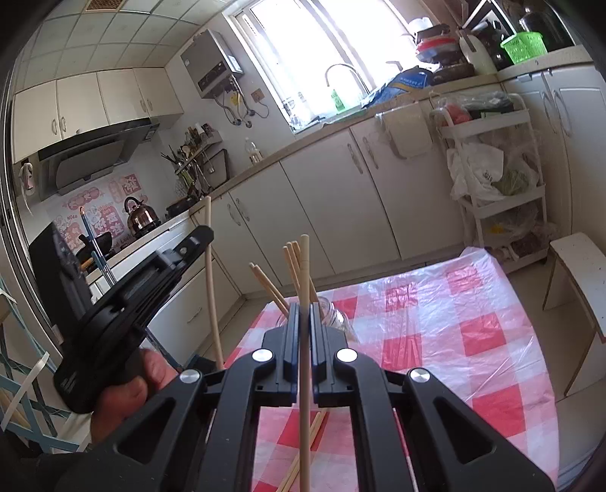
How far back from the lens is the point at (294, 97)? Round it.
1.4 m.
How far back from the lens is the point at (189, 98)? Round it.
1.5 m.
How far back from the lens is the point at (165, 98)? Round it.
1.4 m.
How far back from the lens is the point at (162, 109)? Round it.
1.4 m.
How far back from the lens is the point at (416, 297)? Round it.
0.3 m.
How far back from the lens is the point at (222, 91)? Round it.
1.4 m.
